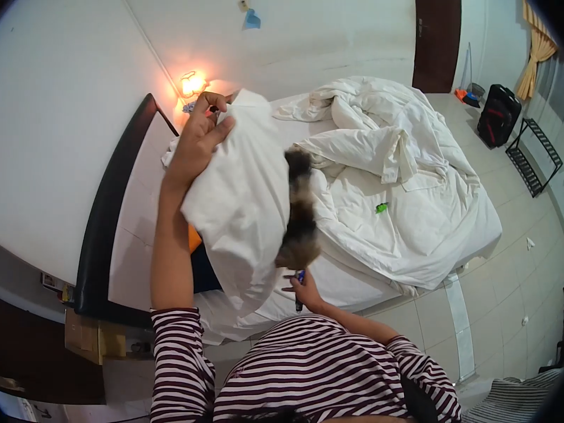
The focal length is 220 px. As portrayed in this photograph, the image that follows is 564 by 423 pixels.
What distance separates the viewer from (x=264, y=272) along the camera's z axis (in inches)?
22.64

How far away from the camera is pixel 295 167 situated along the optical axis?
58.6 cm

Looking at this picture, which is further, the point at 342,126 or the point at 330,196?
the point at 342,126

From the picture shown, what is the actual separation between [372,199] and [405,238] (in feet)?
0.793

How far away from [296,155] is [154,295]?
49.1cm

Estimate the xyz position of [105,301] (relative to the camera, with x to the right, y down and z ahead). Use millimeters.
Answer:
(-982, 510, 833)

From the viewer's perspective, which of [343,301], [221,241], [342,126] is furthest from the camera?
[342,126]

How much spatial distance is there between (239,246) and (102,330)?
4.129ft

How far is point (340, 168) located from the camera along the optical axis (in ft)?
3.347

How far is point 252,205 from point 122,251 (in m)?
0.852

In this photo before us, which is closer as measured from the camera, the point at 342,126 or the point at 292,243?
the point at 292,243

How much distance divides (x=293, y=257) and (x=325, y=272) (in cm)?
36.4

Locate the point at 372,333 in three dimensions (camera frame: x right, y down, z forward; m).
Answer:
(0.213, 0.279, 0.411)

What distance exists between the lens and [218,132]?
0.860 feet

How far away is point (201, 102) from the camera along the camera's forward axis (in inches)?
9.64

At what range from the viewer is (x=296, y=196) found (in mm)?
568

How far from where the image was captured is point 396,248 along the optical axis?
0.809 metres

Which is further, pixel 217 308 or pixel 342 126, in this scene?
pixel 342 126

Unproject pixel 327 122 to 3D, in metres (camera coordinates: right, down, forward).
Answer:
(0.298, -0.577, 1.300)

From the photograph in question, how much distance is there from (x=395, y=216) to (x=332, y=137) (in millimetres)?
465

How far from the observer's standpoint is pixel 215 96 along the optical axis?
0.246 m

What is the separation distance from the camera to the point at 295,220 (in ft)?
1.836

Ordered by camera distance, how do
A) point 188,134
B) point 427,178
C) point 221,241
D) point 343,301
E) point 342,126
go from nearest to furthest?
point 188,134
point 221,241
point 343,301
point 427,178
point 342,126
